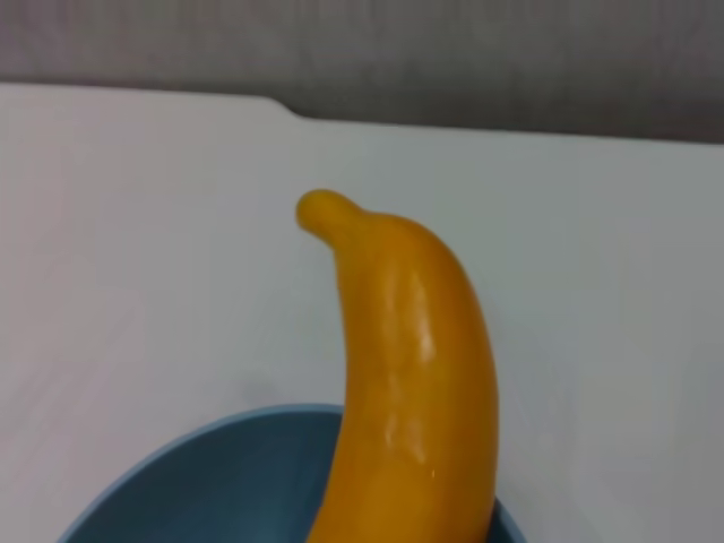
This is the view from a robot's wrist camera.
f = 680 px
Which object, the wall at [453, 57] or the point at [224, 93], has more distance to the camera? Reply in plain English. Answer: Of the wall at [453, 57] and the point at [224, 93], the one farther from the camera is the point at [224, 93].
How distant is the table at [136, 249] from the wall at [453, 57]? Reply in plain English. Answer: Taking depth into account, the wall at [453, 57] and the table at [136, 249] are 24.5 cm apart.
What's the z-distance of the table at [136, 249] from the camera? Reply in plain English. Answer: The camera sees the table at [136, 249] at a depth of 44.2 cm.
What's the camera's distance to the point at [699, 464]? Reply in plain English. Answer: The camera sees the point at [699, 464] at a depth of 27.6 cm.
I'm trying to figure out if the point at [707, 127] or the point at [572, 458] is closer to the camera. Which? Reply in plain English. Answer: Between the point at [707, 127] and the point at [572, 458], the one more in the foreground is the point at [572, 458].
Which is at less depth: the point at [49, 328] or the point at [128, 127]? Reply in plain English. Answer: Between the point at [49, 328] and the point at [128, 127], the one more in the foreground is the point at [49, 328].
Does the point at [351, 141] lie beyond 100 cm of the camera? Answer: no
